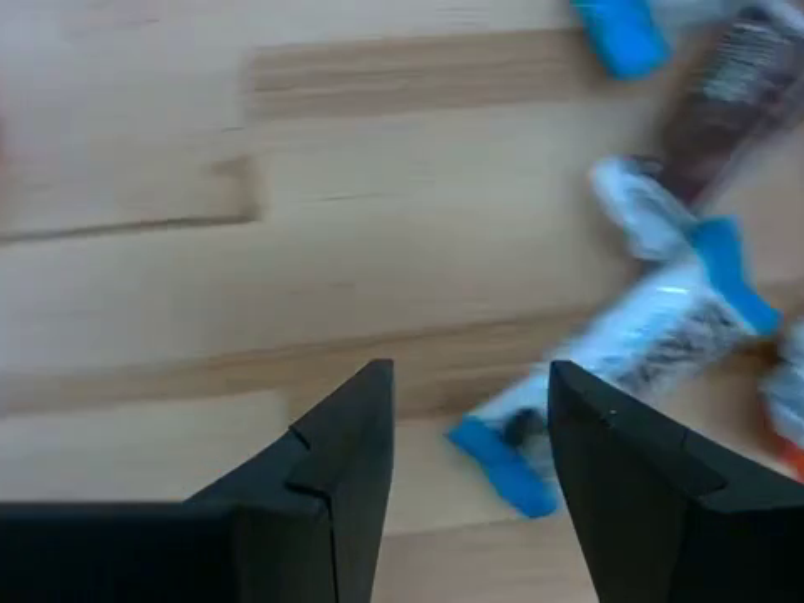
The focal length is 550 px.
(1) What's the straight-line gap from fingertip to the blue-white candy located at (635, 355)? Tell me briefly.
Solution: 5.0 centimeters from the fingertips.
